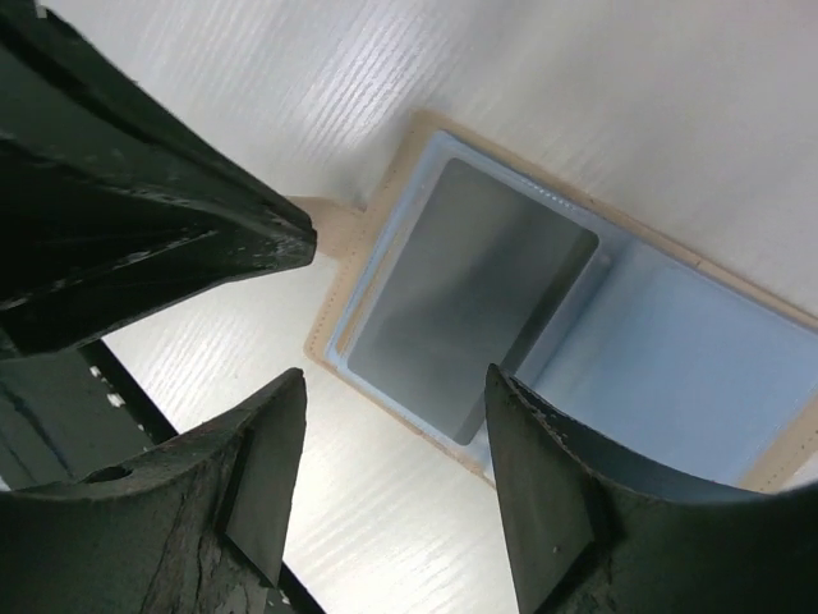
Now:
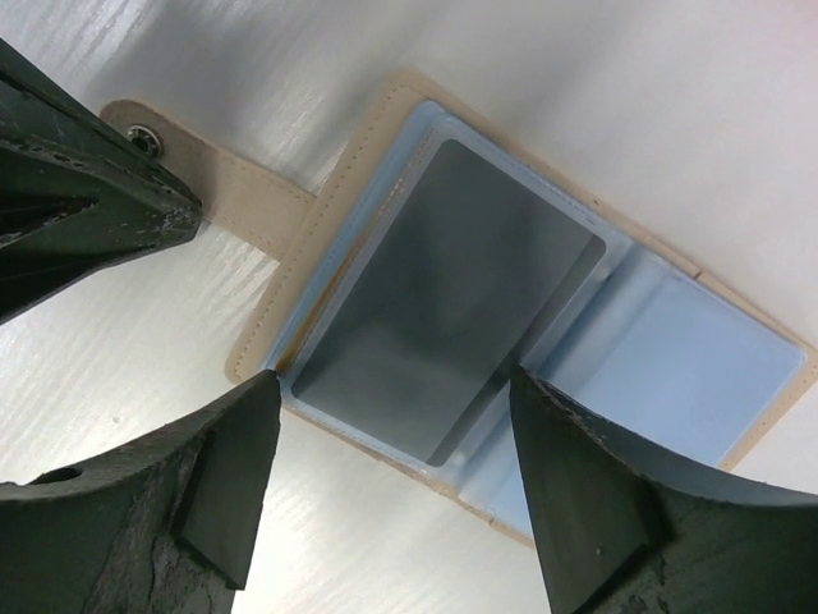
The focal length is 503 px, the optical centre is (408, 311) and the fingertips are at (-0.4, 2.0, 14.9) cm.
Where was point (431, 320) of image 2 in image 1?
[449, 306]
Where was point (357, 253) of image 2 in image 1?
[389, 254]
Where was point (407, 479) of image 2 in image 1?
[441, 455]
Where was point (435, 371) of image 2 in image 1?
[456, 352]
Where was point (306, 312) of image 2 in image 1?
[356, 302]
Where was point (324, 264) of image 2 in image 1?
[368, 263]
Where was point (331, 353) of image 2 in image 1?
[375, 334]
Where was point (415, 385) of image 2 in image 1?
[440, 364]
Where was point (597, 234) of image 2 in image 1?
[587, 228]
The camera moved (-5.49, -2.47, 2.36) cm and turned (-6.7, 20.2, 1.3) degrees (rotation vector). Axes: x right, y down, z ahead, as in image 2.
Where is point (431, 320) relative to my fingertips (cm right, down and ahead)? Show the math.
In image 1: (449, 306)
Lens distortion: small
Corrected for the turn = (449, 306) rotated by (6.7, -20.2, -1.3) degrees = (267, 246)
Parallax in x = 267 - 431 = -164 px
Pixels from centre = 267 - 408 = -141 px
Depth = (focal length * move right - pixels from centre * move ahead) / parallax = (503 * (-5.49) - (-141) * 2.36) / (-164) = (-2761.47 - (-332.76)) / (-164) = -2428.71 / (-164) = 14.8 cm
Right of the camera = (x - centre x) * depth / focal length = (431 - 408) * 14.8 / 503 = 0.7 cm
Down from the camera = (y - centre y) * depth / focal length = (320 - 311) * 14.8 / 503 = 0.3 cm
Offset = (right, down, depth) - fingertips = (0.7, 0.3, 14.8) - (-0.4, 2.0, 14.9) = (1.1, -1.7, -0.1) cm
Would the fingertips close on that exact spot? maybe
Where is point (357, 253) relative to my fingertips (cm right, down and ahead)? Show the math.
In image 1: (389, 254)
Lens distortion: small
Corrected for the turn = (389, 254) rotated by (6.7, -20.2, -1.3) degrees = (196, 188)
Parallax in x = 196 - 357 = -161 px
Pixels from centre = 196 - 408 = -212 px
Depth = (focal length * move right - pixels from centre * move ahead) / parallax = (503 * (-5.49) - (-212) * 2.36) / (-161) = (-2761.47 - (-500.32)) / (-161) = -2261.15 / (-161) = 14.0 cm
Right of the camera = (x - centre x) * depth / focal length = (357 - 408) * 14.0 / 503 = -1.4 cm
Down from the camera = (y - centre y) * depth / focal length = (253 - 311) * 14.0 / 503 = -1.6 cm
Offset = (right, down, depth) - fingertips = (-1.4, -1.6, 14.0) - (-0.4, 2.0, 14.9) = (-1.0, -3.6, -0.9) cm
Would the fingertips close on that exact spot? no
